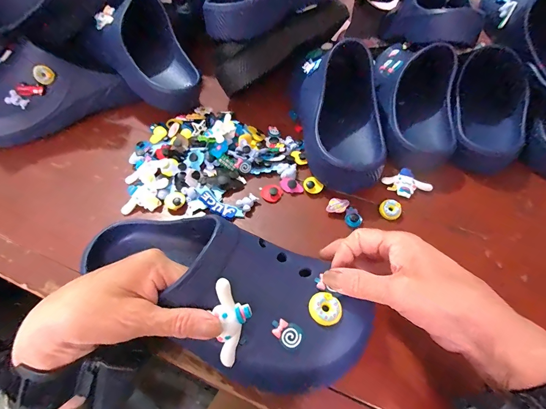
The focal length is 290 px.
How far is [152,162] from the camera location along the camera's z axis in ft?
1.23

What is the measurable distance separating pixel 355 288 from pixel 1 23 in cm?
53.3

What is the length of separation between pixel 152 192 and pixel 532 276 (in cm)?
41.8

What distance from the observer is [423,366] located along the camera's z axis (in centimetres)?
24.3

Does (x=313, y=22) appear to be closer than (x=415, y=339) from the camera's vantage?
No

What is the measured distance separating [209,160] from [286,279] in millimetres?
209

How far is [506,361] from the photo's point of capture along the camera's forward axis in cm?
17.5

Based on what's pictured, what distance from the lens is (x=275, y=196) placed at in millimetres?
361

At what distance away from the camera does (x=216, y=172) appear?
1.234 ft

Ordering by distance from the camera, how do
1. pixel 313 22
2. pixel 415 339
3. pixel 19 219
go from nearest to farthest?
1. pixel 415 339
2. pixel 19 219
3. pixel 313 22

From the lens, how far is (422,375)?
242 millimetres

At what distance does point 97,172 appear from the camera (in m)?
0.39

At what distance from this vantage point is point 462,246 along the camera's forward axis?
1.017 ft

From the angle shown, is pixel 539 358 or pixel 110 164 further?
pixel 110 164

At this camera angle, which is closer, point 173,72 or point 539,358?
point 539,358

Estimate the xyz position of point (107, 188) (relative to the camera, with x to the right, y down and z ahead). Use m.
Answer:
(-0.211, -0.020, 0.372)

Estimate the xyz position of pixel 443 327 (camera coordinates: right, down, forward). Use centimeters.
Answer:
(10.8, 7.8, 18.6)

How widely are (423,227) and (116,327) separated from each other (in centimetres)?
31.1

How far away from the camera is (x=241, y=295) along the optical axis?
21.9 cm

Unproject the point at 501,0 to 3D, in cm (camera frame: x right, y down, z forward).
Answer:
(31.9, -28.6, 40.8)

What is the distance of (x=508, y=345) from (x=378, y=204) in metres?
0.20

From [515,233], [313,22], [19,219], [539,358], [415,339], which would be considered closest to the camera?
[539,358]

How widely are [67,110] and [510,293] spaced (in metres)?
0.59
